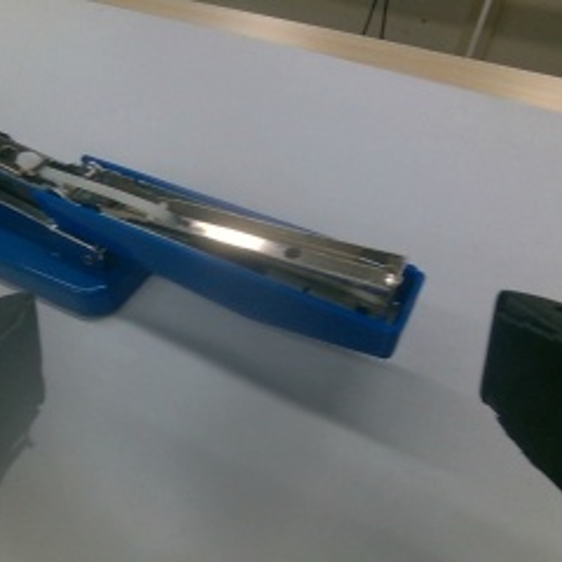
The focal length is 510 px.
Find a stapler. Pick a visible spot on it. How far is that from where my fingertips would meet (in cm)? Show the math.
Where the fingertips would meet: pixel (257, 309), depth ≈ 11.2 cm
Stapler: pixel (71, 228), depth ≈ 15.8 cm
Ahead = object depth − fingertip depth = 15.8 − 11.2 = 4.6 cm
Right of the fingertips ≈ -5.4 cm
Down from the fingertips ≈ -2.3 cm
Distance = √(ahead² + right² + down²) = √(4.6² + (-5.4)² + (-2.3)²) = 7.5 cm
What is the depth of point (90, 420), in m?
0.14
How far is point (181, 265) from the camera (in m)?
0.14
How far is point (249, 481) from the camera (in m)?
0.13
